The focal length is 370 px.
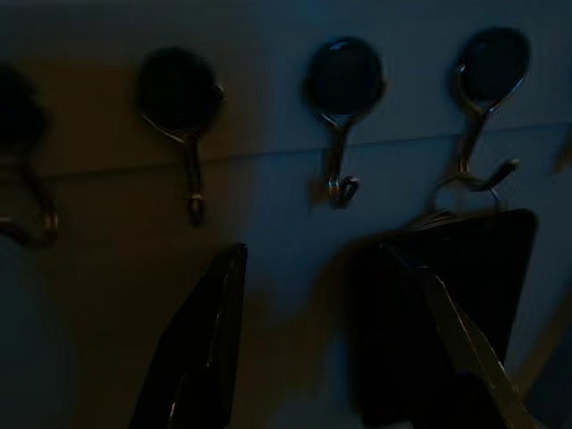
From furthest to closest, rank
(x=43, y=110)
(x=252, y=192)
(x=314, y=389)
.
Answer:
(x=314, y=389), (x=252, y=192), (x=43, y=110)

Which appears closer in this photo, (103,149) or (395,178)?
(103,149)

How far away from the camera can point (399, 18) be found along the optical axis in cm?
8.6

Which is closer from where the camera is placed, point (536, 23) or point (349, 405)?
point (536, 23)

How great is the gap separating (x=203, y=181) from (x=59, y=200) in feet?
0.106

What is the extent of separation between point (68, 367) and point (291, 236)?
0.070 metres

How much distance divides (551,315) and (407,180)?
0.106 meters

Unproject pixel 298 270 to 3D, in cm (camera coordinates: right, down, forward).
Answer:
(0.2, 1.7, 11.0)

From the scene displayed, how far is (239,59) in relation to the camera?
80 mm

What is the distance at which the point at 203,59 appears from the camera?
0.078 metres

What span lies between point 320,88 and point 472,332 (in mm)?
62

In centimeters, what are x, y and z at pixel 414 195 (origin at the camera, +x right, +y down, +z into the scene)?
(3.6, -0.5, 10.6)

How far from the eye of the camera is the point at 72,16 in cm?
6.9

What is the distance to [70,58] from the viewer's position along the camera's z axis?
0.237 ft

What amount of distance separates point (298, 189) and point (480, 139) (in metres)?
0.056

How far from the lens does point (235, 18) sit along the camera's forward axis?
7.6cm

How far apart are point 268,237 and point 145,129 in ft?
0.139

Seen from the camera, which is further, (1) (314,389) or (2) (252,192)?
(1) (314,389)

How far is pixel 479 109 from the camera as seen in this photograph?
101 mm

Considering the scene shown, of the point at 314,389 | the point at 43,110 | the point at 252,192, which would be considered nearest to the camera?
the point at 43,110

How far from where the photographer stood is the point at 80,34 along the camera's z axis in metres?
0.070

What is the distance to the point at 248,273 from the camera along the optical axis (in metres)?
0.106

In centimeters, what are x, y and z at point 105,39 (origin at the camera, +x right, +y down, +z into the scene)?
(-3.6, -3.5, 7.2)
